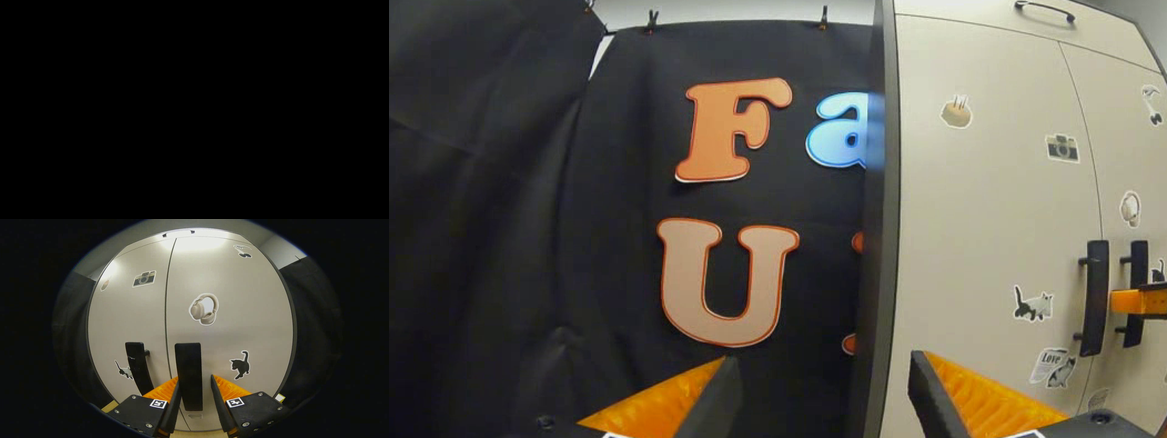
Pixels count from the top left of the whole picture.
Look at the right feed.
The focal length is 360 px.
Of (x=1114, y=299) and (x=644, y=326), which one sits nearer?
(x=1114, y=299)

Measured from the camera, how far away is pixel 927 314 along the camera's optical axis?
1.033 feet

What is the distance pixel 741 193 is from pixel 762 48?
1.674ft

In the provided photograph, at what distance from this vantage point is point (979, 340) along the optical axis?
0.300 m

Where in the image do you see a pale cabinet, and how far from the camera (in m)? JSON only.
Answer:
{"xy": [1000, 237], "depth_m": 0.315}

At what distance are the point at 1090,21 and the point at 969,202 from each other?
51.0 centimetres

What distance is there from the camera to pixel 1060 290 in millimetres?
289

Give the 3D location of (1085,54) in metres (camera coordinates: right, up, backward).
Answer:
(0.468, 0.282, -0.333)

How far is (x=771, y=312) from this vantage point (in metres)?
0.756

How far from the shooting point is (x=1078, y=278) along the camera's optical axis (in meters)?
0.286

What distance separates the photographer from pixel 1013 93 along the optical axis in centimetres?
34.3

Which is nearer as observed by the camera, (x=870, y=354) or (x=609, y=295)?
(x=870, y=354)

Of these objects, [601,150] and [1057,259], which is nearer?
[1057,259]

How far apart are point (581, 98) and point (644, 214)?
429 millimetres

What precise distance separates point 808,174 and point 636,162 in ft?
1.459

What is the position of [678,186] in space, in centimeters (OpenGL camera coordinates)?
(-24.1, 8.7, -83.6)

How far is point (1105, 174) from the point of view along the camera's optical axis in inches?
11.72

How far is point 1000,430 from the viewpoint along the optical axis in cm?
7.2
